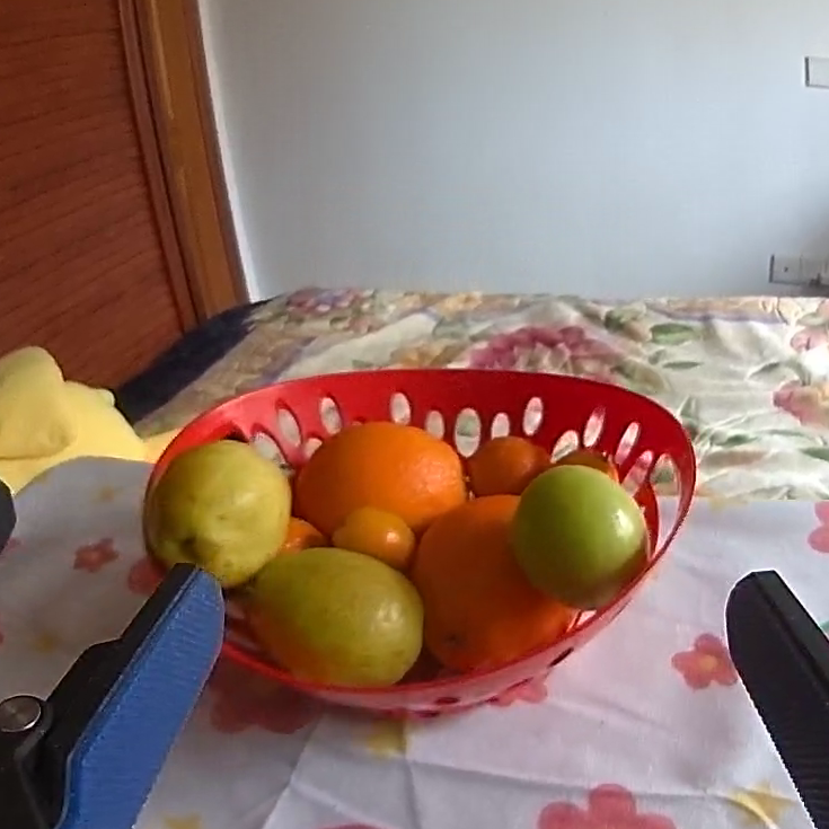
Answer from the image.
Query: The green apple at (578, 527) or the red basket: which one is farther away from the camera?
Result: The red basket.
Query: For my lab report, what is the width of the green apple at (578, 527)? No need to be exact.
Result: 5 cm.
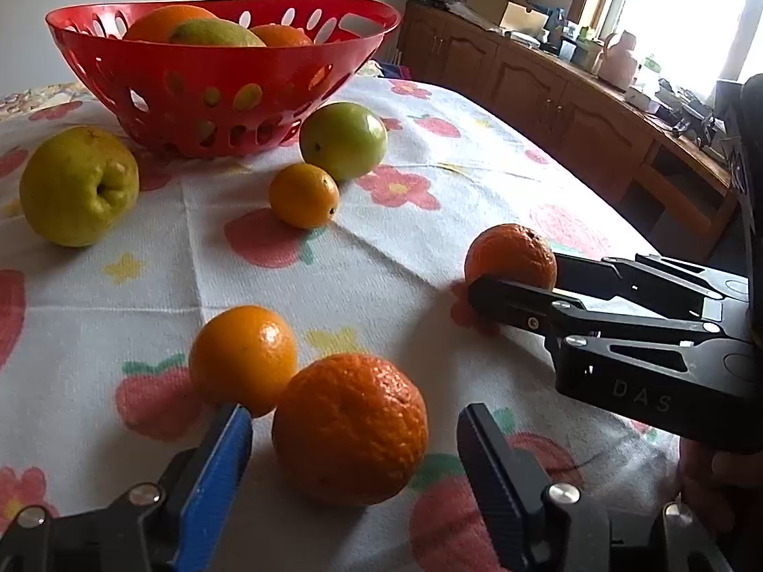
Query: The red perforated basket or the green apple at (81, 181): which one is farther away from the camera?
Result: The red perforated basket.
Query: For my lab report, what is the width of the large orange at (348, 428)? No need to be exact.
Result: 4 cm.
